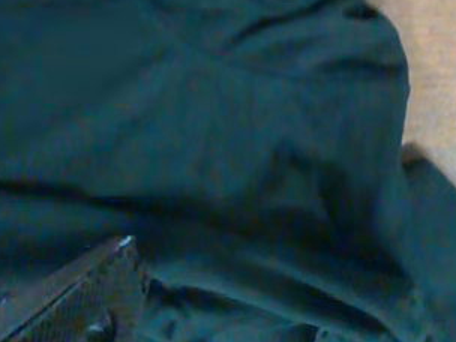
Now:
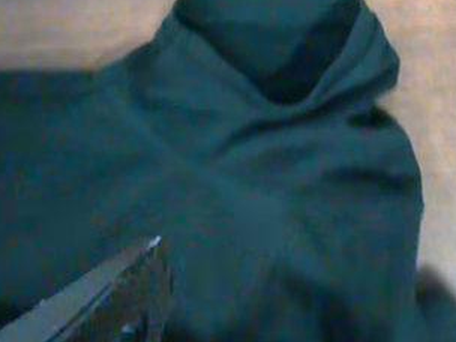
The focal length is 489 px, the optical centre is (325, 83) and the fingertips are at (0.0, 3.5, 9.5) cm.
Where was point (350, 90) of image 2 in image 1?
out of view
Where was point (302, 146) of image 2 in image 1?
[302, 35]
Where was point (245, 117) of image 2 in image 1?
[251, 14]
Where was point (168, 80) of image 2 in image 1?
out of view
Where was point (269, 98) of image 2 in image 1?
out of view
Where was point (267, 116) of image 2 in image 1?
[271, 11]
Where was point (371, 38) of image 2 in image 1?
out of view
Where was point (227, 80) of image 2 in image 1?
out of view
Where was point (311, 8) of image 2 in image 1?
out of view
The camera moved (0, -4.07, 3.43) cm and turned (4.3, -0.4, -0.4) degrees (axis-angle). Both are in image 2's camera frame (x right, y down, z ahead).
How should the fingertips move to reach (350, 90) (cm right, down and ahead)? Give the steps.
In image 1: out of view, so can't triangulate
Depth ≈ 27.8 cm
Right of the camera = (x - centre x) · depth / focal length = (350 - 325) · 27.8 / 489 = 1.4 cm
Down from the camera = (y - centre y) · depth / focal length = (90 - 83) · 27.8 / 489 = 0.4 cm
From the fingertips = (right, down, depth) - fingertips = (1.4, 0.4, 27.8) - (0.0, 3.5, 9.5) = (1.4, -3.1, 18.3) cm
Would closing now pinch that exact spot? no
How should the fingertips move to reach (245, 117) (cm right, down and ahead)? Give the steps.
In image 1: (251, 14)
Lens distortion: small
Without the rotation = (251, 14) rotated by (-4.3, 0.4, 0.4) degrees = (255, 51)
Shift in y = 51 - 117 = -66 px
Pixels from centre = 51 - 83 = -32 px
Depth = (focal length · move down - pixels from centre · move ahead) / shift = (489 · (-4.07) - (-32) · 3.43) / (-66) = (-1990.23 - (-109.76)) / (-66) = -1880.47 / (-66) = 28.5 cm
Right of the camera = (x - centre x) · depth / focal length = (245 - 325) · 28.5 / 489 = -4.7 cm
Down from the camera = (y - centre y) · depth / focal length = (117 - 83) · 28.5 / 489 = 2.0 cm
From the fingertips = (right, down, depth) - fingertips = (-4.7, 2.0, 28.5) - (0.0, 3.5, 9.5) = (-4.7, -1.5, 19.0) cm
Would closing now pinch that exact spot? no
